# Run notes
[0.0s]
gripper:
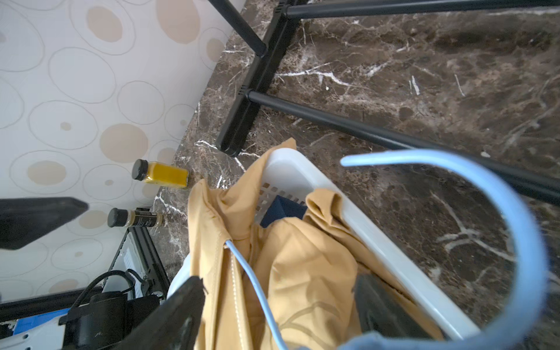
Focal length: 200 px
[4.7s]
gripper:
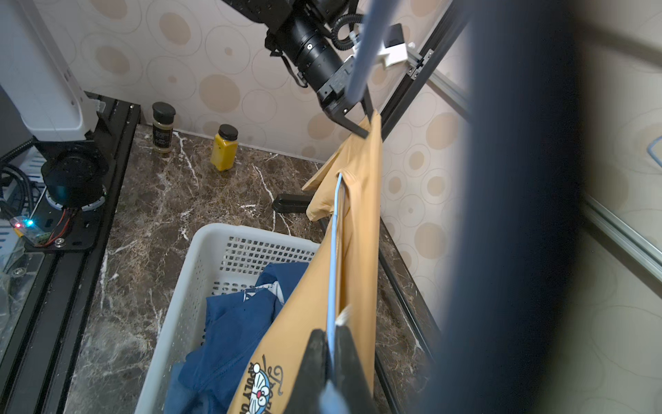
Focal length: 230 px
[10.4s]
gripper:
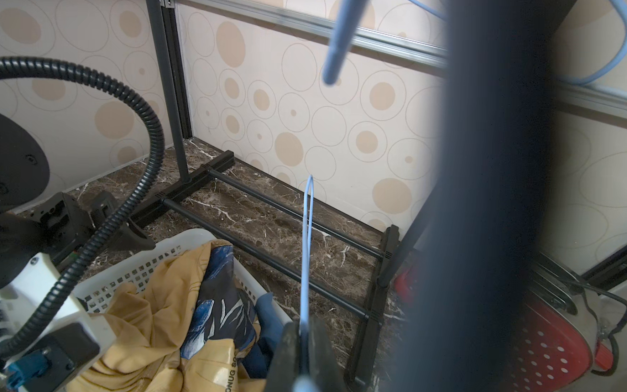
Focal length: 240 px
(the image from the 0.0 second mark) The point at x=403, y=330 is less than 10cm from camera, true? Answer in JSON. {"answer": true}
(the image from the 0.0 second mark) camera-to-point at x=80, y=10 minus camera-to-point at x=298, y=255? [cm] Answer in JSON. {"answer_cm": 23.3}
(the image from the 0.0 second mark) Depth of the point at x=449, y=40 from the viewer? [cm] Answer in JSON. {"answer_cm": 23.2}
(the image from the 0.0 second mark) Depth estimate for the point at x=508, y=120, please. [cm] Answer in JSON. {"answer_cm": 19.0}
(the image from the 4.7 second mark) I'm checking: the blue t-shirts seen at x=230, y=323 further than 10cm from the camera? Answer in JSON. {"answer": true}
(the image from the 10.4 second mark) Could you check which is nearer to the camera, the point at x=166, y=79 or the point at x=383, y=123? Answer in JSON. {"answer": "point at x=166, y=79"}
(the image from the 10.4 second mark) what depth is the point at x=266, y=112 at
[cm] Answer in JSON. {"answer_cm": 72.3}
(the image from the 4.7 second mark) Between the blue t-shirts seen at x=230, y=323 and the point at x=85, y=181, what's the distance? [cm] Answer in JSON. {"answer_cm": 31.0}
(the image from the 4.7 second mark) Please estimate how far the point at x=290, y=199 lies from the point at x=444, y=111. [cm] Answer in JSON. {"answer_cm": 52.4}
